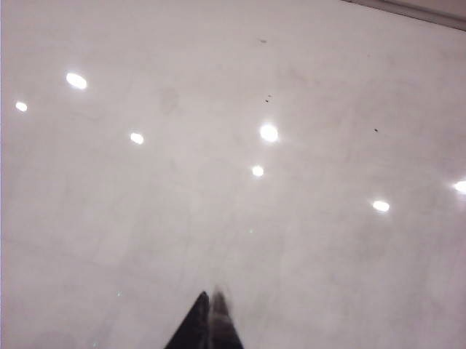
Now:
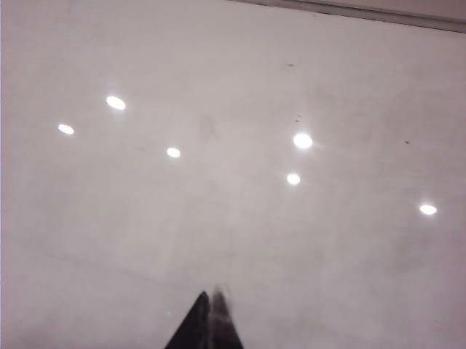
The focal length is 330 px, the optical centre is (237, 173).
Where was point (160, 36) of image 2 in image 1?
[122, 0]
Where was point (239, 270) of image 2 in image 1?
[197, 257]
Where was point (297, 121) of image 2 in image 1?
[267, 101]
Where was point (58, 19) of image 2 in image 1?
out of view
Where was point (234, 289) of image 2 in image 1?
[190, 276]
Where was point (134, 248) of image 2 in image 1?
[83, 230]
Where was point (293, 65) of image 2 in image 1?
[265, 43]
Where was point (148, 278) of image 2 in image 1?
[97, 262]
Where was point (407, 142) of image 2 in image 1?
[376, 130]
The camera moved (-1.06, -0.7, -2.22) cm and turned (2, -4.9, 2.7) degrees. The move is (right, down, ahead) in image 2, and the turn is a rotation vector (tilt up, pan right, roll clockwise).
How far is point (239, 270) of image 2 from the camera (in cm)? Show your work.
Match in image 1: (197, 257)
Lens distortion: small
Without the rotation = (197, 257) rotated by (-2, 4.9, -2.7) degrees = (229, 270)
Parallax in x = 229 - 239 = -10 px
Pixels from centre = 229 - 237 = -8 px
Depth = (focal length · move right - pixels from centre · move ahead) / parallax = (330 · (-1.06) - (-8) · (-2.22)) / (-10) = (-349.8 - 17.76) / (-10) = -367.56 / (-10) = 36.8 cm
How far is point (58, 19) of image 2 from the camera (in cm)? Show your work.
Match in image 1: out of view, so can't triangulate
Depth ≈ 46.3 cm
